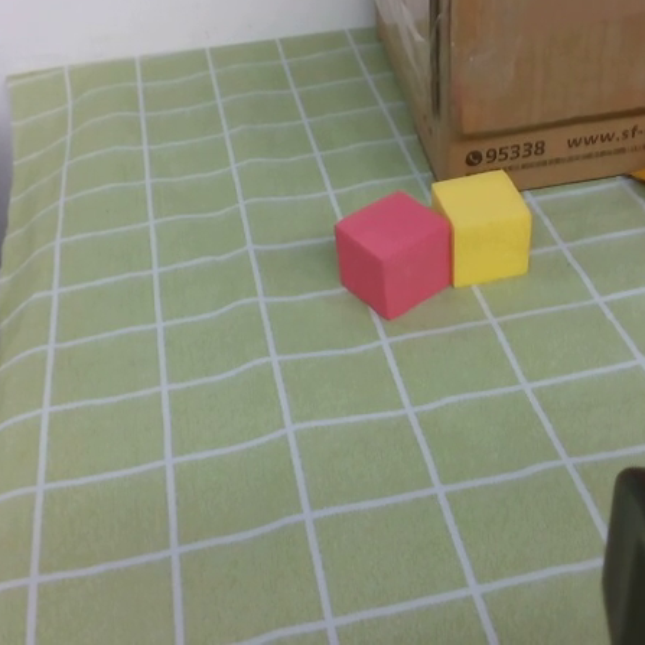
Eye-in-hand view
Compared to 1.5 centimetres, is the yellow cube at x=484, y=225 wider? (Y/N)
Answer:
Y
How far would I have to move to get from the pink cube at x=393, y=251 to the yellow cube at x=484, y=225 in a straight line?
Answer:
4.5 centimetres
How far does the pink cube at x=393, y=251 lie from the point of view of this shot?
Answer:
37.5 centimetres
